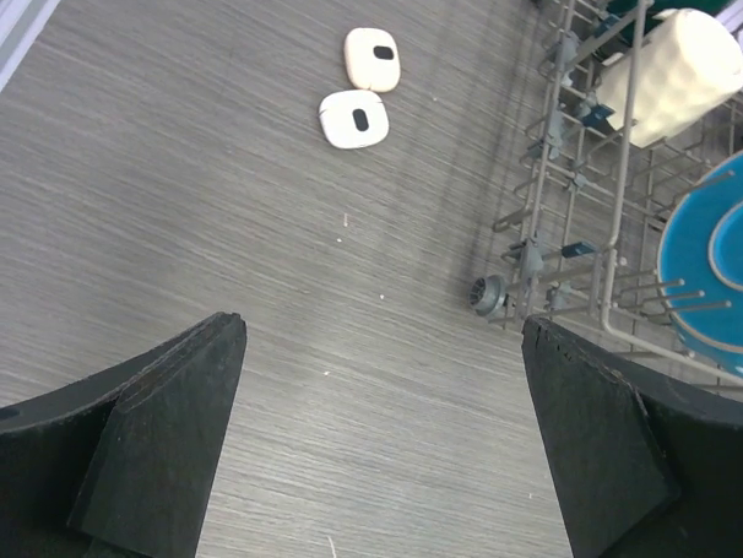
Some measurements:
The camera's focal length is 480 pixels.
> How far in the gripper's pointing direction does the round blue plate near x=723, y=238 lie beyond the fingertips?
174 millimeters.
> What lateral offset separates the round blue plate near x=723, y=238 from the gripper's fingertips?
Something like 266 millimeters right.
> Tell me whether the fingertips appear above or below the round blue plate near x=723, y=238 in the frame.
The fingertips appear below the round blue plate near x=723, y=238 in the frame.
